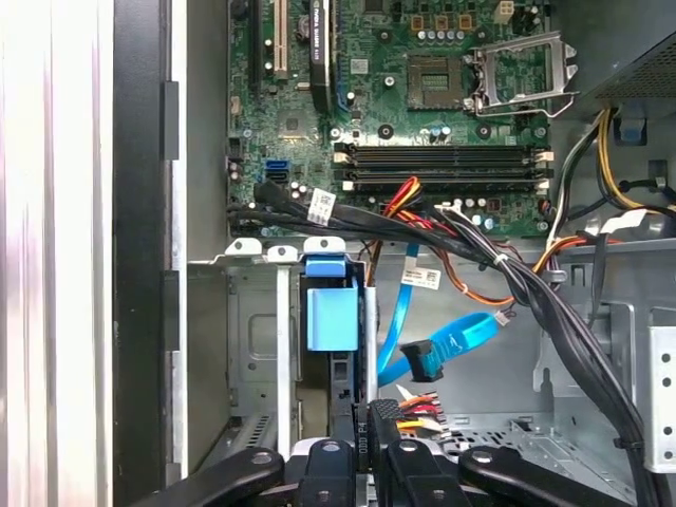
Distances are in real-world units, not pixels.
What is the Euclidean distance between the spot at pixel 290,90 and the spot at pixel 16,369? Answer in a sentence. The spot at pixel 16,369 lies at a distance from the spot at pixel 290,90 of about 31.4 cm.
depth check: the spot at pixel 127,313 vs the spot at pixel 571,431, which is farther
Answer in a sentence. For the spot at pixel 127,313 versus the spot at pixel 571,431, the deeper object is the spot at pixel 571,431.
Find the depth of the spot at pixel 318,101. Answer in a sentence. The spot at pixel 318,101 sits 27.8 cm from the camera.
Depth estimate for the spot at pixel 16,369, please. Answer in a sentence. The image puts the spot at pixel 16,369 at a depth of 33.6 cm.
does the spot at pixel 179,104 exceed 40 cm in distance from the camera nope
Can you measure the spot at pixel 571,431 to the spot at pixel 470,397? Answer in a sentence. From the spot at pixel 571,431 to the spot at pixel 470,397 it is 7.2 cm.
How far back from the lens is the spot at pixel 290,90? Answer in a sentence. The distance from the camera to the spot at pixel 290,90 comes out to 32.1 cm.
How far does the camera sit from the spot at pixel 470,397? Answer in a sentence. The range from the camera to the spot at pixel 470,397 is 33.3 cm.
